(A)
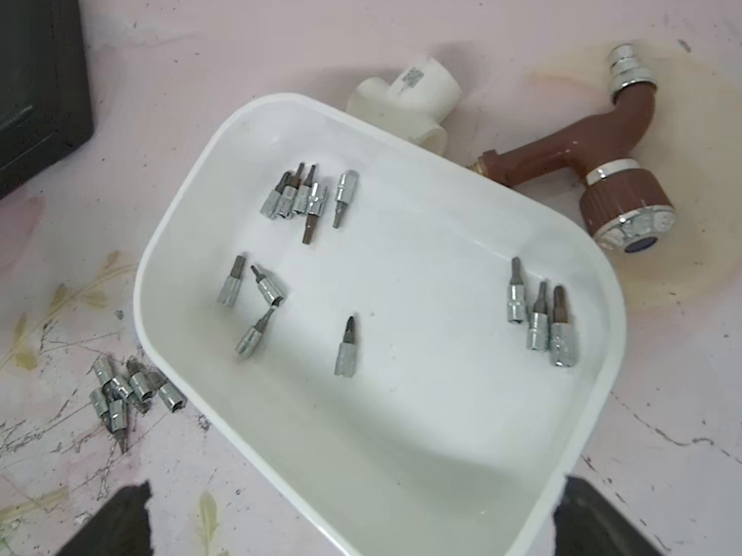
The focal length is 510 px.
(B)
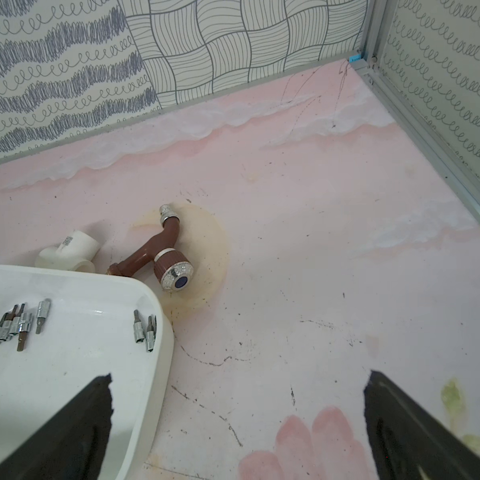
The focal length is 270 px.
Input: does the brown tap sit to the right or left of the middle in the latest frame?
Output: left
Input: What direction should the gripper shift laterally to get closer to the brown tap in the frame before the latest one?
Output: right
